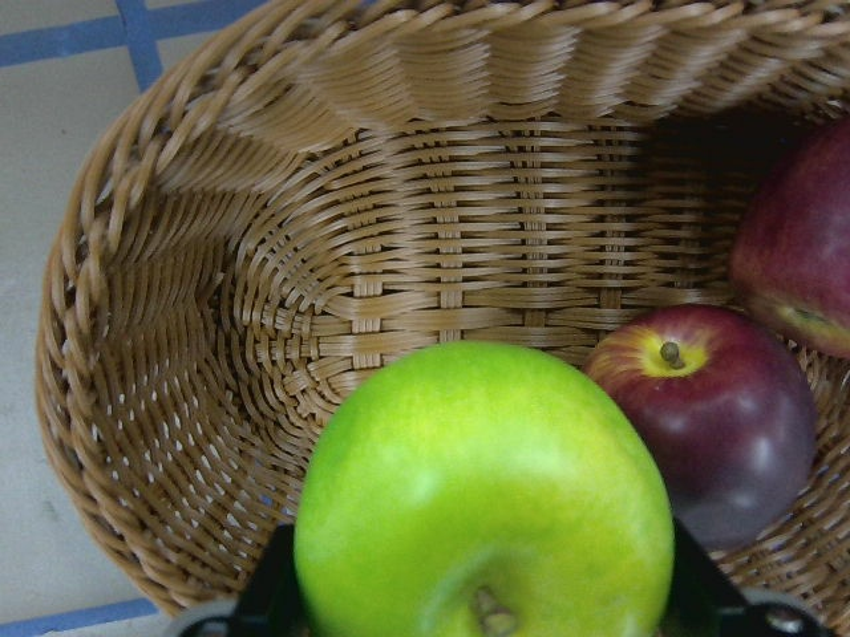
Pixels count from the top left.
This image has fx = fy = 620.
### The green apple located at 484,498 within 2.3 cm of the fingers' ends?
No

